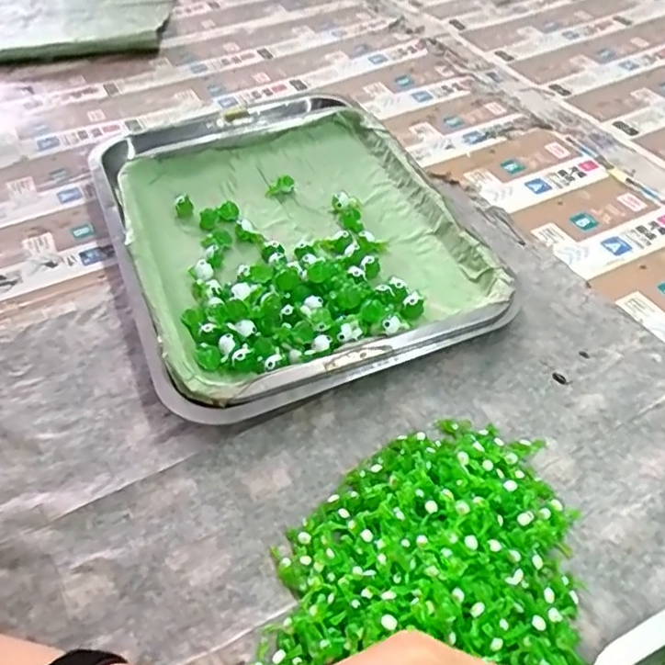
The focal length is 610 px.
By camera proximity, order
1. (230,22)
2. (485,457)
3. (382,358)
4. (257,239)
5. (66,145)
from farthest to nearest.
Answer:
(230,22), (66,145), (257,239), (382,358), (485,457)

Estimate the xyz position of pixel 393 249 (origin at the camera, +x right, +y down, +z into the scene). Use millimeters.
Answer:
(48, -66, 482)

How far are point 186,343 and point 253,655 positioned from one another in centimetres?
19.3

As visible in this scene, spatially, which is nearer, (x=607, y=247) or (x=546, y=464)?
(x=546, y=464)

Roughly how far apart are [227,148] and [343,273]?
0.212 meters

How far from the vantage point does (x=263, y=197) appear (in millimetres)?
541

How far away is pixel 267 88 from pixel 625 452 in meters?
0.527

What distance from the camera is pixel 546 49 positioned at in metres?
0.737

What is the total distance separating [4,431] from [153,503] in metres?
0.115

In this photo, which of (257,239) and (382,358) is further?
(257,239)

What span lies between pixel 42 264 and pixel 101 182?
0.321 feet

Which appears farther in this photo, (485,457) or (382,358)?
(382,358)

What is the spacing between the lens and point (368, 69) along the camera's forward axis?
2.328 feet

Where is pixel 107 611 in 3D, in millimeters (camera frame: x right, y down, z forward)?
(-115, 142, 311)

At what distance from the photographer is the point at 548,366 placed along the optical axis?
1.352 feet

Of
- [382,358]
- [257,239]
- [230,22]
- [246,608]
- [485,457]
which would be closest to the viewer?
[246,608]

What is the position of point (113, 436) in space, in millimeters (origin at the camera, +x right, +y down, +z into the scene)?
(-137, 65, 381)

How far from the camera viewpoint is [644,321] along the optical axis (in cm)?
44.3

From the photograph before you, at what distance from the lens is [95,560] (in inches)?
12.90

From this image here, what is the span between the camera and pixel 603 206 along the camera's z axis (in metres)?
0.534

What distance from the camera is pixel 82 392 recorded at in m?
0.404

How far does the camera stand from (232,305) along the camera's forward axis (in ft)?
1.359

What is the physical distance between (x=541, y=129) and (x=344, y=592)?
501mm
